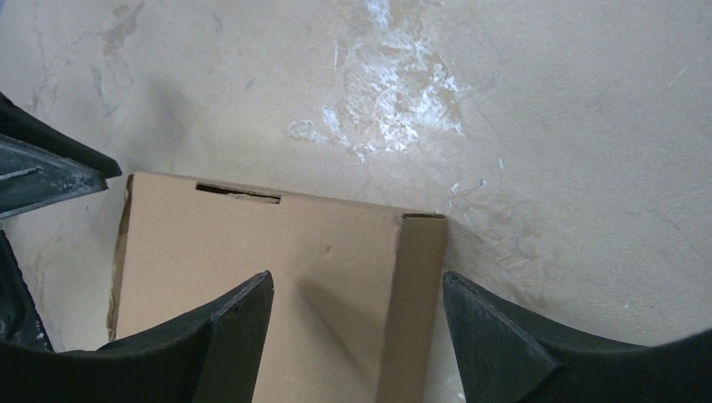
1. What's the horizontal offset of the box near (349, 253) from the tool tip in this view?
0.3 centimeters left
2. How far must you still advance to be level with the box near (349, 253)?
0.6 centimeters
